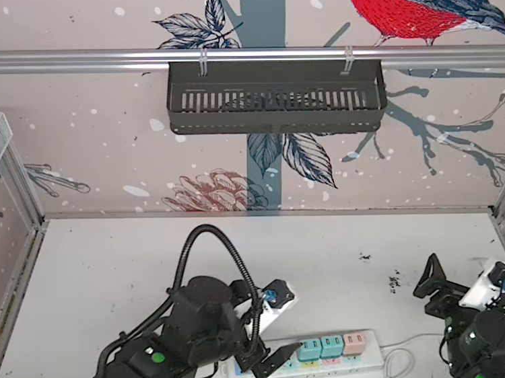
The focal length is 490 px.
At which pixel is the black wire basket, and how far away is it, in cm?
(205, 98), 95.6 cm
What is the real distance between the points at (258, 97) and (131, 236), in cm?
44.8
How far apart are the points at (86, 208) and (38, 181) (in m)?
0.13
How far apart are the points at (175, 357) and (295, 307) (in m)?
0.18
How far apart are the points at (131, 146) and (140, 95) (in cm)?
13.9
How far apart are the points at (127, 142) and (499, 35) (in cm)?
79.7
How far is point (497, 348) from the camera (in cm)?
64.5
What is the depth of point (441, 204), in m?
1.27
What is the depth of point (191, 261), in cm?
59.0
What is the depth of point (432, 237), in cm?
119.4
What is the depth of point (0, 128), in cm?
89.9
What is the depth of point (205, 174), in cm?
119.4
